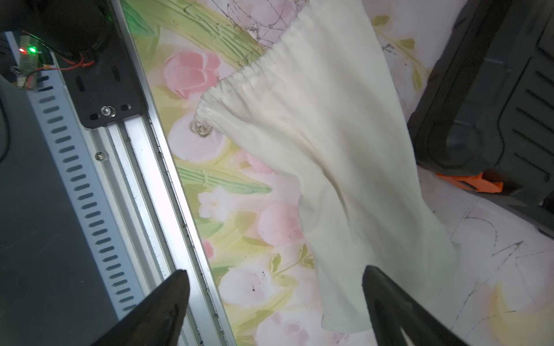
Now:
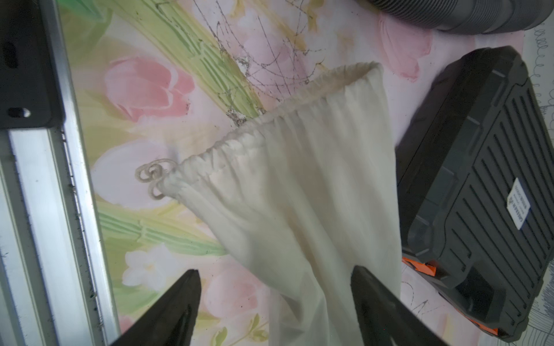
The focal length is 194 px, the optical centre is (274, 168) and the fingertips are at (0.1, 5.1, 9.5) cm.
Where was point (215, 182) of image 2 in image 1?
[226, 102]
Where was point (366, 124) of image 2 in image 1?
[337, 23]
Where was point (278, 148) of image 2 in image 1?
[273, 72]
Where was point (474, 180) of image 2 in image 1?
[543, 64]
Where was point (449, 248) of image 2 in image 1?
[512, 153]
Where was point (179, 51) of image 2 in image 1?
[204, 38]
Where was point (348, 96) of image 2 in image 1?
[314, 4]
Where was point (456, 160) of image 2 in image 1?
[506, 44]
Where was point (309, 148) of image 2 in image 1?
[296, 64]
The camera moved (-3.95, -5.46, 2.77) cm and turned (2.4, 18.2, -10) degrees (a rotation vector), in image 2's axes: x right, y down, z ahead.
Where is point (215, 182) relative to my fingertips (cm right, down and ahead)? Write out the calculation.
In image 1: (226, 102)
Lens distortion: small
Corrected for the turn = (226, 102) rotated by (-2.4, -18.2, 10) degrees = (168, 89)
Parallax in y = 89 − 182 = -93 px
Pixels from centre = 89 − 168 = -79 px
Depth = (focal length × move down − pixels from centre × move ahead) ÷ parallax = (194 × (-5.46) − (-79) × 2.77) ÷ (-93) = (-1059.24 − (-218.83)) ÷ (-93) = -840.41 ÷ (-93) = 9.0 cm
Right of the camera = (x − centre x) × depth ÷ focal length = (215 − 274) × 9.0 ÷ 194 = -2.7 cm
Down from the camera = (y − centre y) × depth ÷ focal length = (182 − 168) × 9.0 ÷ 194 = 0.6 cm
From the fingertips = (right, down, depth) − fingertips = (-2.7, 0.6, 9.0) − (0.1, 5.1, 9.5) = (-2.8, -4.5, -0.5) cm
Would the fingertips close on that exact spot? no
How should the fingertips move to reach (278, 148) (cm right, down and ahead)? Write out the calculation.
In image 1: (273, 72)
Lens distortion: small, but non-square pixels can throw off triangulation
Depth by eye ≈ 11.8 cm
Right of the camera = (x − centre x) × depth ÷ focal length = (278 − 274) × 11.8 ÷ 194 = 0.2 cm
Down from the camera = (y − centre y) × depth ÷ focal length = (148 − 168) × 11.8 ÷ 194 = -1.2 cm
From the fingertips = (right, down, depth) − fingertips = (0.2, -1.2, 11.8) − (0.1, 5.1, 9.5) = (0.1, -6.3, 2.3) cm
Would the fingertips close on that exact spot? no
